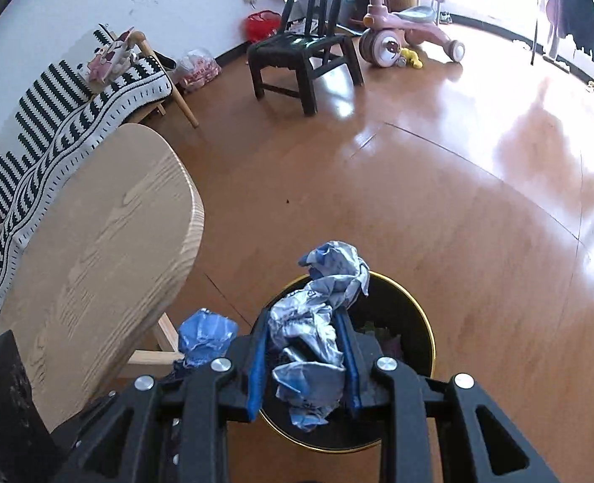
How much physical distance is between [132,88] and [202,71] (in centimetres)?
89.9

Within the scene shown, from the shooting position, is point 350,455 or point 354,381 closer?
point 354,381

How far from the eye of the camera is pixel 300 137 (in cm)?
92.5

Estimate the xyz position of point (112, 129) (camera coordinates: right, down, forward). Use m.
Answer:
(-0.810, -0.504, 0.837)

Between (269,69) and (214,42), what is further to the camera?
(214,42)

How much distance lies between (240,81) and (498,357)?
72.58 inches

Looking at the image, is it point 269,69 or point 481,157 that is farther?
point 269,69

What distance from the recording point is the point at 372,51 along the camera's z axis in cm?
99.0

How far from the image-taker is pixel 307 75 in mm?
837

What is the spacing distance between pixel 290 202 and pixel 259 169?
21.3 centimetres

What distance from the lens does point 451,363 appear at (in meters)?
0.446

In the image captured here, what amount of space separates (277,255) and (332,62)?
0.839 metres

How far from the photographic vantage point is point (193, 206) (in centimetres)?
21.1

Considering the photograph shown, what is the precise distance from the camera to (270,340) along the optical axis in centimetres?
9.9

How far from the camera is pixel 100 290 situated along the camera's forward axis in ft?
0.653

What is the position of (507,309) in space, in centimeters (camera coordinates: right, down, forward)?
(51.3, 16.0, 45.4)

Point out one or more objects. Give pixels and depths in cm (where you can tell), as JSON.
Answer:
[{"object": "crumpled white-and-blue wrapper", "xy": [315, 330], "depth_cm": 9.6}, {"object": "striped sofa", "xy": [63, 116]}, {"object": "pink ride-on toy", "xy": [407, 29]}, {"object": "black chair", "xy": [298, 58], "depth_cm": 80.0}]

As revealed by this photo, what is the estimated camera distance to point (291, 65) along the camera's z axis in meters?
0.857
